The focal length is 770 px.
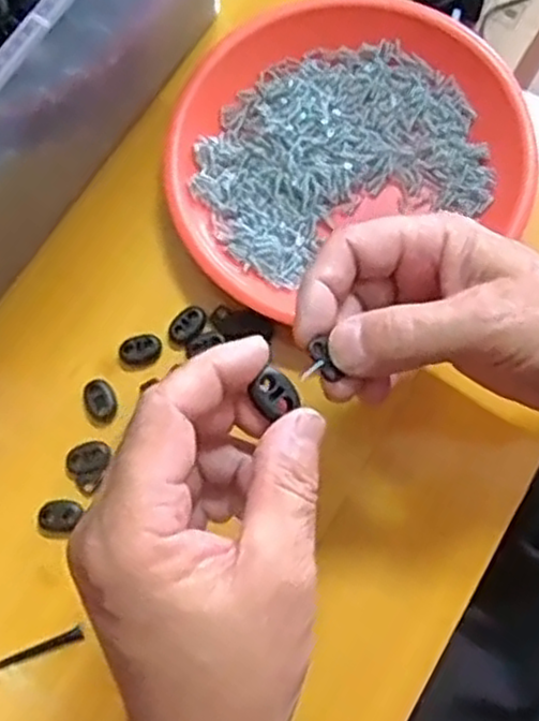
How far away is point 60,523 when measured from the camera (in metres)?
0.396

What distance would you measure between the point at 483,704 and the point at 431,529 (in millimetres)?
104

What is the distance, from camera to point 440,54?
0.410m

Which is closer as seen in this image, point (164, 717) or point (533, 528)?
point (164, 717)

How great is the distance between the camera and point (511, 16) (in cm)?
73.3

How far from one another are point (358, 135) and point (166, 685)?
0.957 ft

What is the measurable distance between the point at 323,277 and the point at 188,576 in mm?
119

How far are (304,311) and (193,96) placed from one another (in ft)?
0.608

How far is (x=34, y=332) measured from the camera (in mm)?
506

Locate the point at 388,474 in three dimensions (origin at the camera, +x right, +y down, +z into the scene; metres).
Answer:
(0.060, 0.056, 0.390)

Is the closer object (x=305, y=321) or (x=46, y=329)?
(x=305, y=321)

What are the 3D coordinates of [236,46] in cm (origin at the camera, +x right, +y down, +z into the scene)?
(-1.9, -17.8, 42.1)

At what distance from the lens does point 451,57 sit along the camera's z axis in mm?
408

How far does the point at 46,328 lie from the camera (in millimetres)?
505

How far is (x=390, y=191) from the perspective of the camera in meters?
0.414

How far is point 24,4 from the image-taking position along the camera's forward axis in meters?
0.380

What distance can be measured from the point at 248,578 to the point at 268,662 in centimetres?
2.5

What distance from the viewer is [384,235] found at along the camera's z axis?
0.299 metres

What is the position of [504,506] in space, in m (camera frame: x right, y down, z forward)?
(0.125, 0.076, 0.408)

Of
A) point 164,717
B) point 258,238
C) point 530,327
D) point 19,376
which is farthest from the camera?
point 19,376

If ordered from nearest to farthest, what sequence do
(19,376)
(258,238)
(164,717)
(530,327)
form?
(164,717), (530,327), (258,238), (19,376)

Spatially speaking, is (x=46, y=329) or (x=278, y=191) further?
(x=46, y=329)

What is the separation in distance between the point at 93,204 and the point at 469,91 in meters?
0.266
